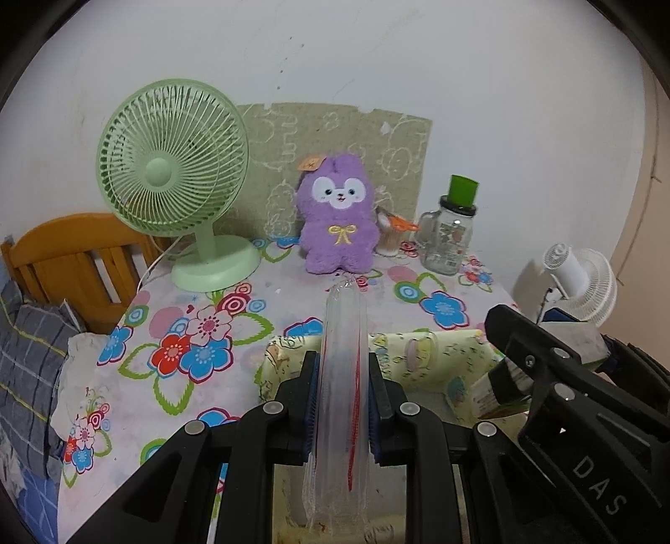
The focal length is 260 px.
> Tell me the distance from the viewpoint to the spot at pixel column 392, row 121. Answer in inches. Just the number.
16.2
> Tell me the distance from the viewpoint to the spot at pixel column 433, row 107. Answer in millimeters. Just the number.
391
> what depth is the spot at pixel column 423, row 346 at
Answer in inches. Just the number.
8.4
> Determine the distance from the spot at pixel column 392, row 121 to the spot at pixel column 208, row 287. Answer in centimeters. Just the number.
45.1
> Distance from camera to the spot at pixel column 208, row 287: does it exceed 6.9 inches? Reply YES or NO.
YES.
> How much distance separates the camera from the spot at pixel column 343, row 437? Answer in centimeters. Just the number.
7.5
